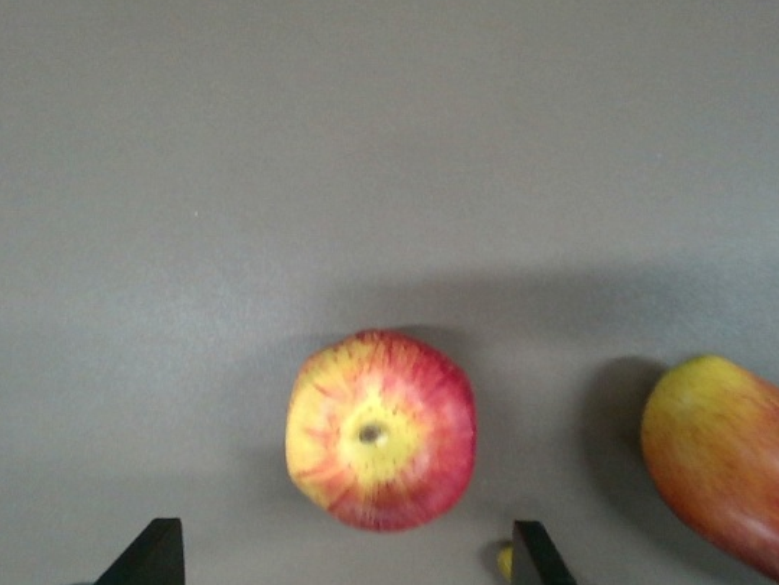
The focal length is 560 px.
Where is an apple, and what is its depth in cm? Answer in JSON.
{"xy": [383, 426], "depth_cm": 18.6}
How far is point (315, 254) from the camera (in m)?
0.243
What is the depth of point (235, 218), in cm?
24.4
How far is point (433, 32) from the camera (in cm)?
23.8
